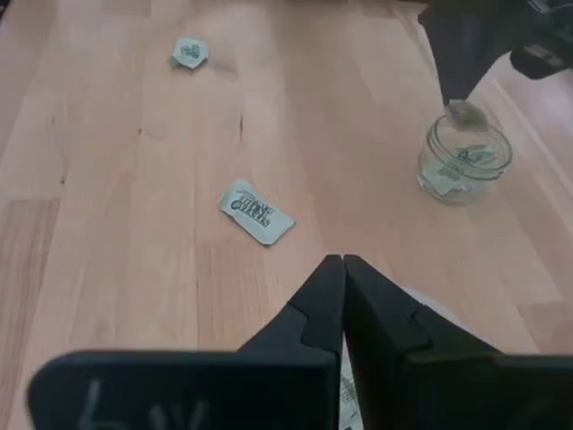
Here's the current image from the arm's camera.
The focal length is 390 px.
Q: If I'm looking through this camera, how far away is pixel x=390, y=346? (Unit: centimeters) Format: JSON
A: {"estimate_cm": 6}
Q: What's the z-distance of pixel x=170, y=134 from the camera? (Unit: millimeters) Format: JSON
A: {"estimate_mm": 340}
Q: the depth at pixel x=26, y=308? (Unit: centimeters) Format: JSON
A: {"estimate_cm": 23}
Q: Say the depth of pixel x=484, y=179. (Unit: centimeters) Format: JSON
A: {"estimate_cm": 31}
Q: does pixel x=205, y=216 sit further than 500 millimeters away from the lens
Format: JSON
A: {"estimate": false}
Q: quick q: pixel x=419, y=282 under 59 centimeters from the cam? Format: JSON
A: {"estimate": true}
